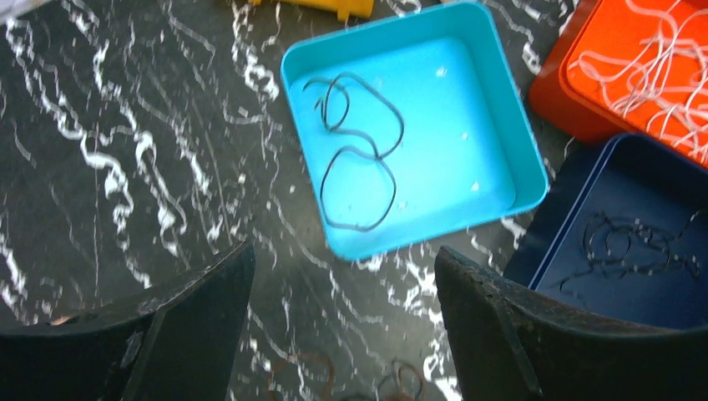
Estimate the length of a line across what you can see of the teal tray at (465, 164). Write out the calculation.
True size ≈ 19.1 cm
Edge pixels: (305, 158), (516, 96)
Size in pixels = √((516 - 305)² + (158 - 96)²) = 220 px
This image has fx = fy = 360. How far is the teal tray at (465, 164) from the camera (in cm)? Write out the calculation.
Depth = focal length × true size / size in pixels = 360 × 19.1 / 220 = 31.3 cm
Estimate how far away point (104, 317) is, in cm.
7.1
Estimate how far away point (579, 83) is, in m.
0.351
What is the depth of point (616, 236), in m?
0.338
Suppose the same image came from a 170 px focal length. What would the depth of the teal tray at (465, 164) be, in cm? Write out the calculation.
Depth = focal length × true size / size in pixels = 170 × 19.1 / 220 = 14.8 cm
